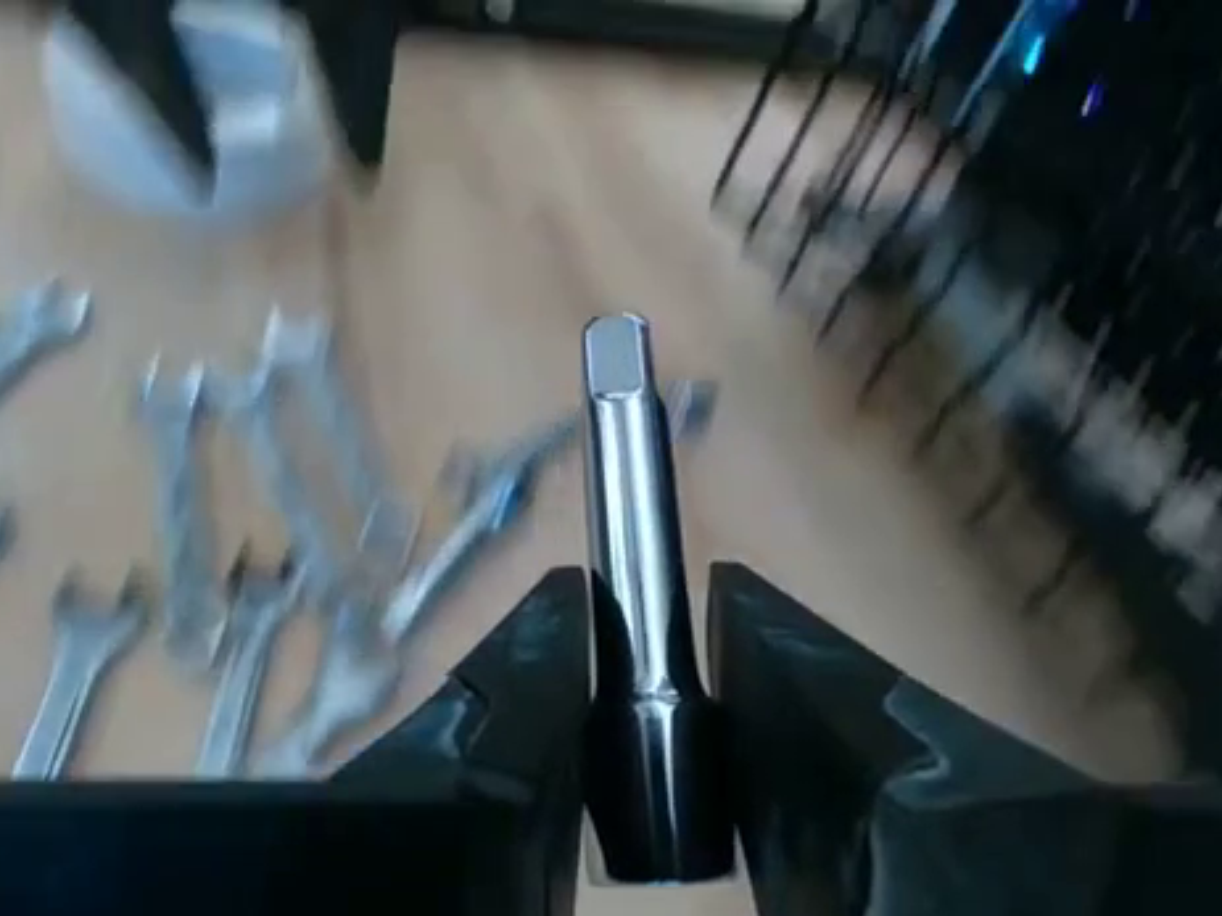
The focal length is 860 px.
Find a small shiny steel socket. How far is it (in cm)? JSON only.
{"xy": [655, 795], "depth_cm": 8.9}
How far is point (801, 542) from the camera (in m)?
0.304
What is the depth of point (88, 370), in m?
0.281
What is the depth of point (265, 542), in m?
0.254
